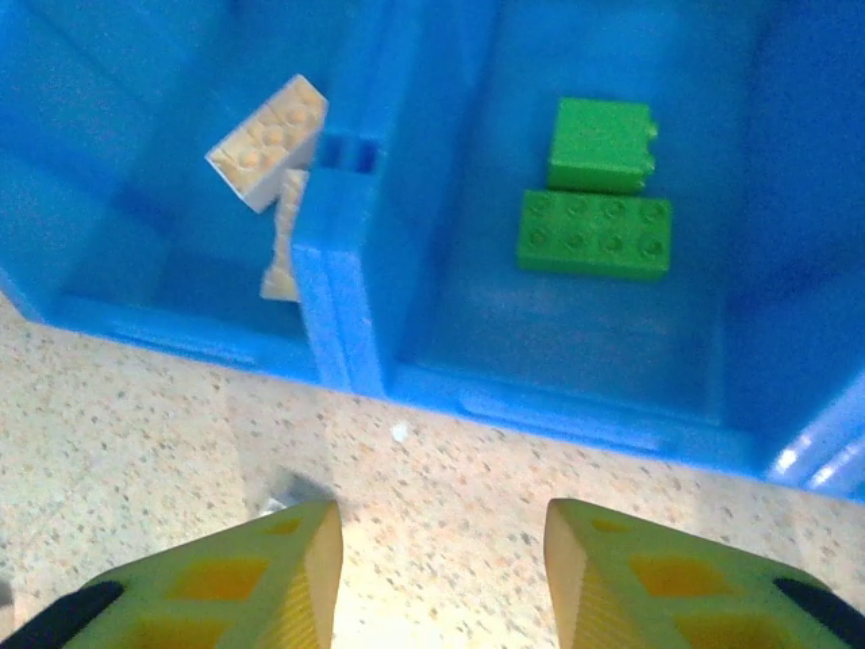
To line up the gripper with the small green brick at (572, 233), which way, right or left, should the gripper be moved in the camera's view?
right

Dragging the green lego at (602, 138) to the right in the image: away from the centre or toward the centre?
away from the centre

